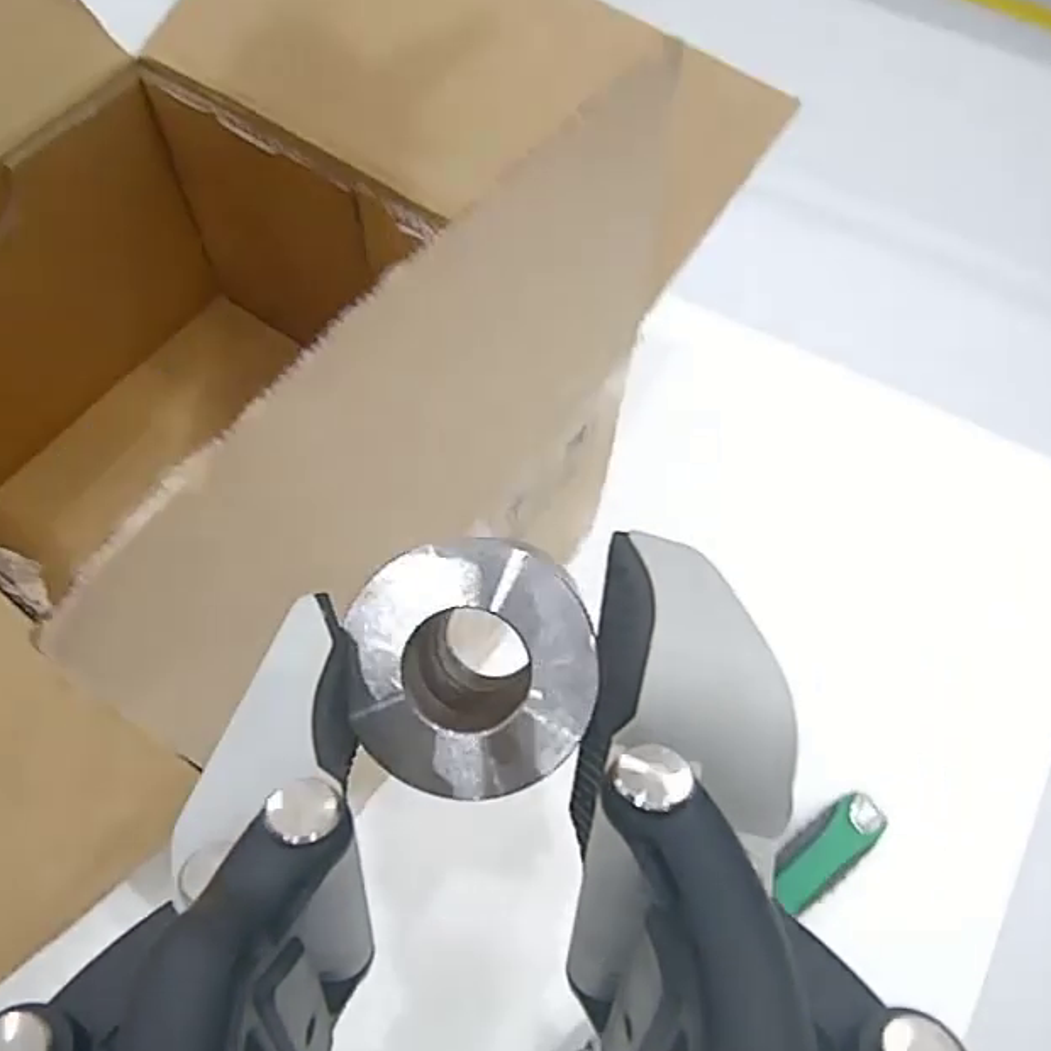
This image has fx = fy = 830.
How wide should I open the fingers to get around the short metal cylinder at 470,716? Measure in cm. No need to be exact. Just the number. 3
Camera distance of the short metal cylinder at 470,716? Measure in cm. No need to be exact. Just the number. 11
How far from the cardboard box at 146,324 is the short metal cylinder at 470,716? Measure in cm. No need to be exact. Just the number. 48
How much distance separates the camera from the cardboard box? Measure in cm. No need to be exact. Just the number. 51
